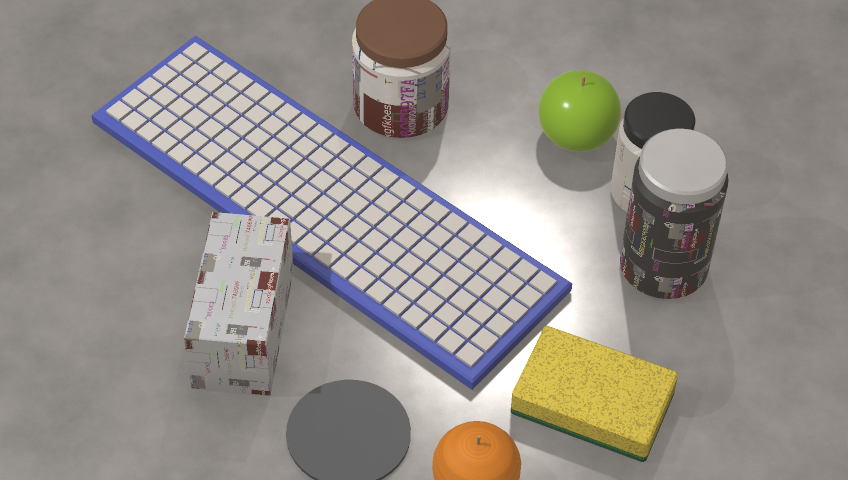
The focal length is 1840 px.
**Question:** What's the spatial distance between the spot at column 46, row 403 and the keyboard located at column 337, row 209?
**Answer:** 29 centimetres

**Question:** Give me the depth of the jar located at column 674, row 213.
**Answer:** 143 centimetres

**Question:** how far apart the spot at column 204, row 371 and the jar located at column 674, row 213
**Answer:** 39 centimetres

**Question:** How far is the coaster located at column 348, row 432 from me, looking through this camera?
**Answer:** 143 centimetres

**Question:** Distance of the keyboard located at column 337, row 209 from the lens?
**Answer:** 156 centimetres

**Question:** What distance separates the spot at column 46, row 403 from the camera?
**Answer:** 145 centimetres

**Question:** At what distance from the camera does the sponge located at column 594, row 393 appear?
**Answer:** 143 centimetres

